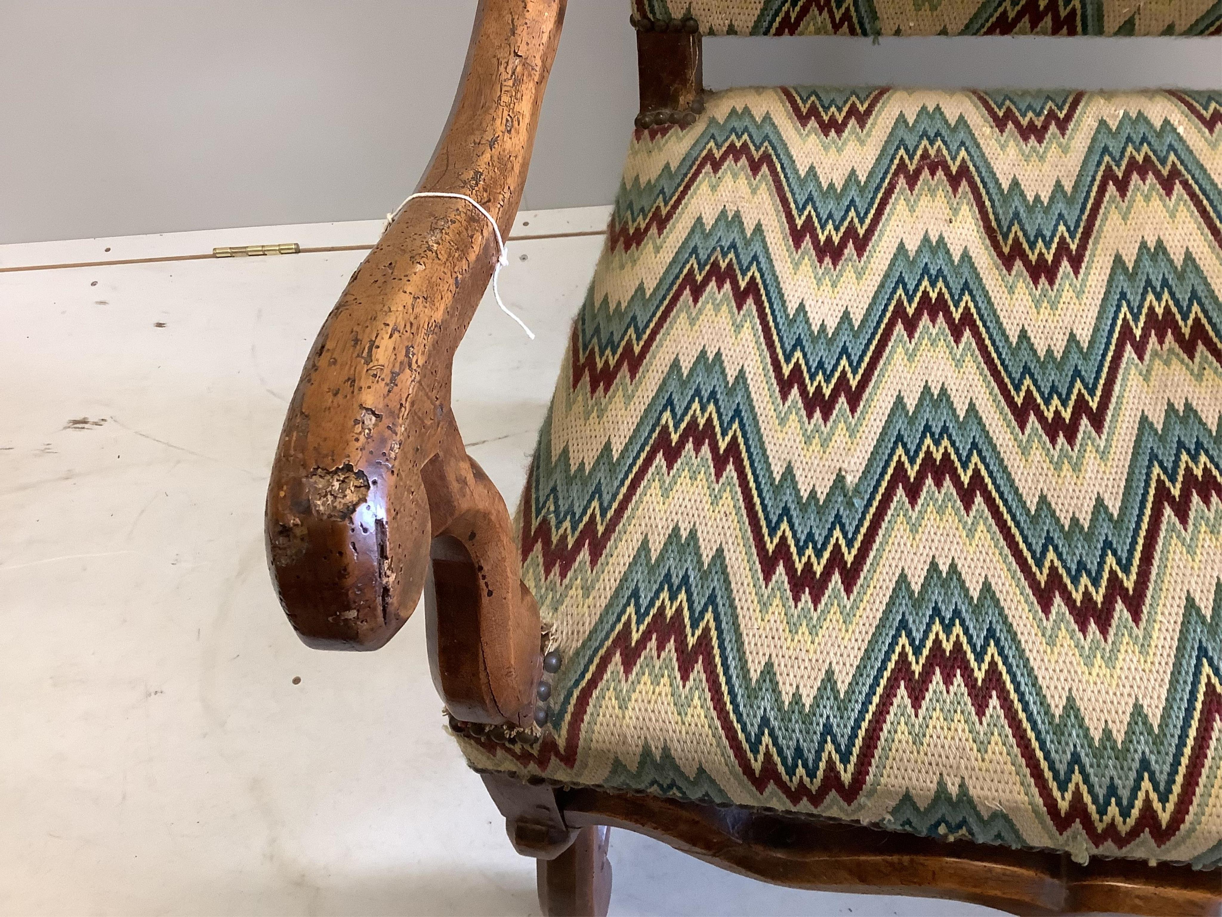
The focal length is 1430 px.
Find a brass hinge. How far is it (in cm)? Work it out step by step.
Location: (256, 249)
Opposite edges: (213, 253), (301, 247)
Span in the image = sqrt((301 - 213)^2 + (253 - 247)^2) = 88 px
Physical span: about 7.5 cm
Depth = focal length * physical span / span in the image = 1430 * 7.5 / 88 = 121.9 cm
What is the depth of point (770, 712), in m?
0.566
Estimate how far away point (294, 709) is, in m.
0.933
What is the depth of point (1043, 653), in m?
0.562
